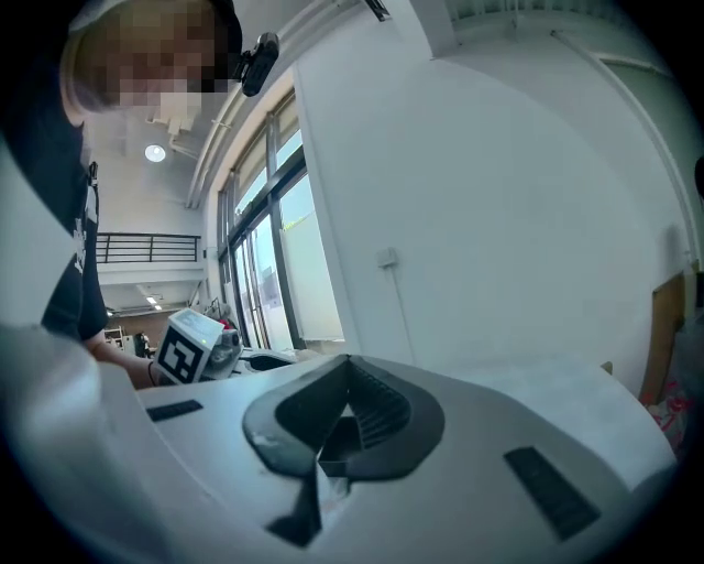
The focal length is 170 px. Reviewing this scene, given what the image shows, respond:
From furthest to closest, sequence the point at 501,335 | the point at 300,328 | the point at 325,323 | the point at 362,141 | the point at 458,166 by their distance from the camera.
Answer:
the point at 300,328 > the point at 325,323 > the point at 362,141 > the point at 458,166 > the point at 501,335

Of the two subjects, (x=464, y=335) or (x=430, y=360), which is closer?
(x=464, y=335)

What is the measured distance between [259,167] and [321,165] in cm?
208.1

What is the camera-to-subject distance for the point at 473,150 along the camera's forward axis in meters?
0.532

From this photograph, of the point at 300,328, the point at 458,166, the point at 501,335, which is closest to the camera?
the point at 501,335

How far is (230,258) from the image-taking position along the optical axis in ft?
8.653

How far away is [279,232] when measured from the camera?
179.4cm

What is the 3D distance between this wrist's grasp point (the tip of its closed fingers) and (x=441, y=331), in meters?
0.717

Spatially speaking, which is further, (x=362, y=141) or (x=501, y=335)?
(x=362, y=141)

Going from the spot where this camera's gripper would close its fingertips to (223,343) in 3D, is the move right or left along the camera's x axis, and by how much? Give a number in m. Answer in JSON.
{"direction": "left", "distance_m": 0.165}

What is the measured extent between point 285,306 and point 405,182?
62.83 inches

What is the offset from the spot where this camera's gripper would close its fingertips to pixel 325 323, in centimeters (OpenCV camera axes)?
(-24.2, 36.7, 137.3)

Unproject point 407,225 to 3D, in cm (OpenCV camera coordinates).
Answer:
(25.8, -24.4, 73.7)

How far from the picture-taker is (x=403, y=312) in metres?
0.769

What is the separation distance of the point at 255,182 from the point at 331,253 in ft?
7.827

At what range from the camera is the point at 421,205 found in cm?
69.3

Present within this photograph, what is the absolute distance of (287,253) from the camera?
175.8cm

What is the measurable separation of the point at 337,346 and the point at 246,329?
1.978 metres

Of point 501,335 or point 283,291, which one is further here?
point 283,291

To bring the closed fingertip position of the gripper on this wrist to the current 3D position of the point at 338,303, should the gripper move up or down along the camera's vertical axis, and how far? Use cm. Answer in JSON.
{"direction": "down", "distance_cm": 9.8}

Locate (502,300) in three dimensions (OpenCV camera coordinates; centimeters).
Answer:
(59.8, 9.1, 52.9)

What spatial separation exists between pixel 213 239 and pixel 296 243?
9.987 feet

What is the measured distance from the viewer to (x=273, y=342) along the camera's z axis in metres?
2.023

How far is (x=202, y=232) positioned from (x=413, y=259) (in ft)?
16.001

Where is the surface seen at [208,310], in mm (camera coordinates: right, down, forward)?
(-2465, 560, 2302)

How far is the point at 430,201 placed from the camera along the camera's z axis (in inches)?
26.35

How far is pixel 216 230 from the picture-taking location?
10.498 feet
